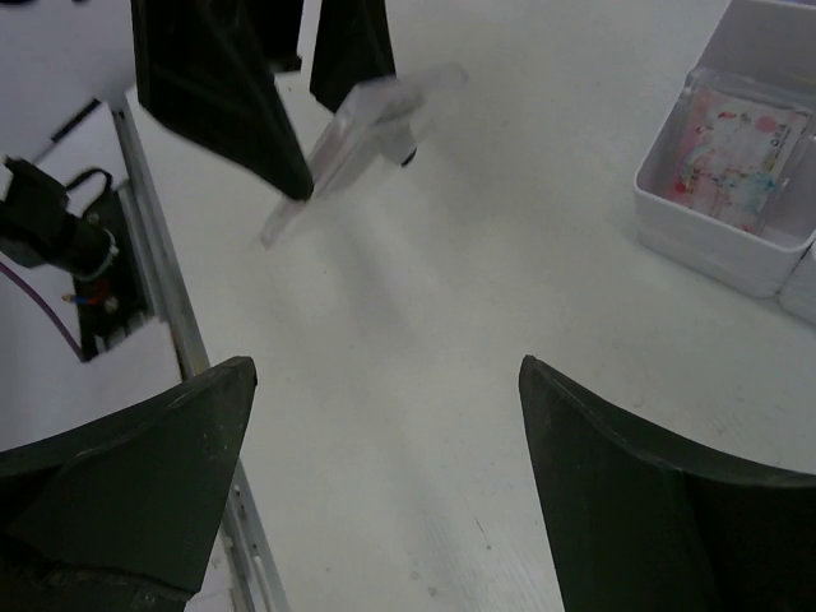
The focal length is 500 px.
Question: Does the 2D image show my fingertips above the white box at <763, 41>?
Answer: no

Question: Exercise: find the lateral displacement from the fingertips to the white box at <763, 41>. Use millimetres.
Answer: 198mm to the right

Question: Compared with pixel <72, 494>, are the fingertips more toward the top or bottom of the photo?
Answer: top

